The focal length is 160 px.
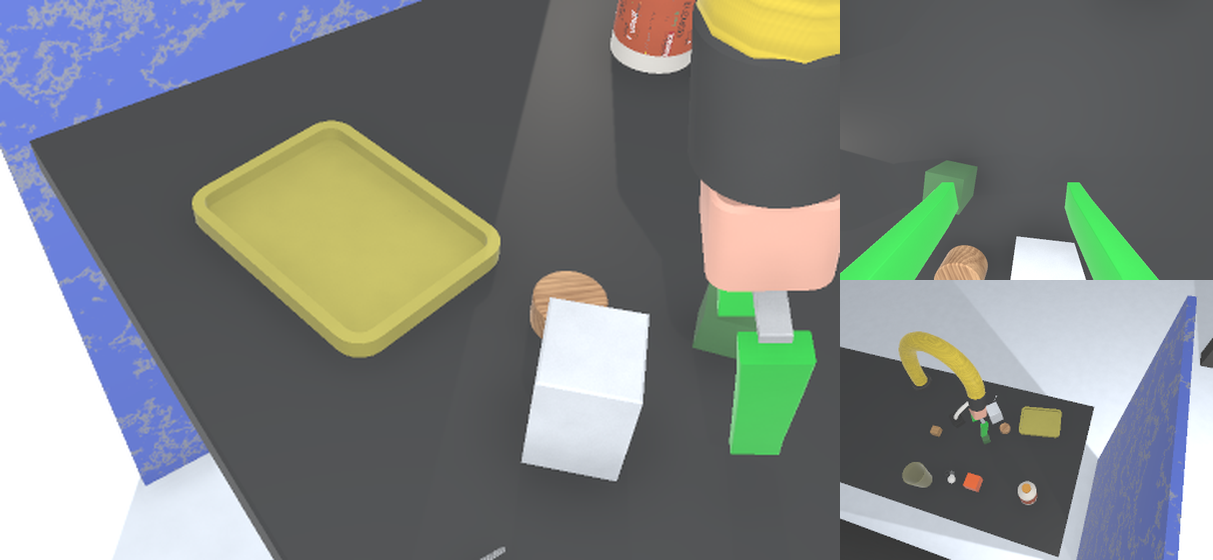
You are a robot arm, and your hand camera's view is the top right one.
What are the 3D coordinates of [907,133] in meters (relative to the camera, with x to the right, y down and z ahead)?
(-0.102, -0.005, 0.138)

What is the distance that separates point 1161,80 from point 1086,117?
62 mm

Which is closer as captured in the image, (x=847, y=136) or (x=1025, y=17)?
(x=1025, y=17)

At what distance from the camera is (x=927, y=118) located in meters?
0.135

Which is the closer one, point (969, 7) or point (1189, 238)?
point (969, 7)

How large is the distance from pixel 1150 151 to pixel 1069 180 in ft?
0.227

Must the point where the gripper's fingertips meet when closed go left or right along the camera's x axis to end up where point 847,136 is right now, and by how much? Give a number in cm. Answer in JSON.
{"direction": "left", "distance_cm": 14.7}

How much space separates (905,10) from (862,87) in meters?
0.072

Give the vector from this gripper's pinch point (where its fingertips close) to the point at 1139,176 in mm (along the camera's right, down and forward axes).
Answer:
(106, -7, 25)

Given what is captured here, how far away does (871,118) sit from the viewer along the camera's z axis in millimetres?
137

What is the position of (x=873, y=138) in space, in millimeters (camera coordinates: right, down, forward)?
(-135, -2, 140)

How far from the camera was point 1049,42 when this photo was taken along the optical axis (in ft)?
0.398

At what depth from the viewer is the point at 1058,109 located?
0.423 ft

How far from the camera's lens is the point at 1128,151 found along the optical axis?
0.432ft

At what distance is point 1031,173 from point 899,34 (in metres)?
0.153

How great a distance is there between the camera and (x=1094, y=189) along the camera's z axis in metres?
0.138

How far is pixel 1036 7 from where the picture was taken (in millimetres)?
118

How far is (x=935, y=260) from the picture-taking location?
0.158 m

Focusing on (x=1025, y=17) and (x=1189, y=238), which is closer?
(x=1025, y=17)

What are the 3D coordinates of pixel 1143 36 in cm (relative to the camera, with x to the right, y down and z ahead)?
(8.6, -7.7, 11.8)

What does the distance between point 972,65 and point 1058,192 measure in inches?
5.02

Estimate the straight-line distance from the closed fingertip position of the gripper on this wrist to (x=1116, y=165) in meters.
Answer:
0.091

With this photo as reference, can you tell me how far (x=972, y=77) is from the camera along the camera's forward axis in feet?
0.419

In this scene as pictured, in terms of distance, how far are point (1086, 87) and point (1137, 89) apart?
0.129ft

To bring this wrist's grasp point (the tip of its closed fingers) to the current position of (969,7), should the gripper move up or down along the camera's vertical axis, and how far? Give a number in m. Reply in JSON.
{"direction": "up", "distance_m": 0.138}
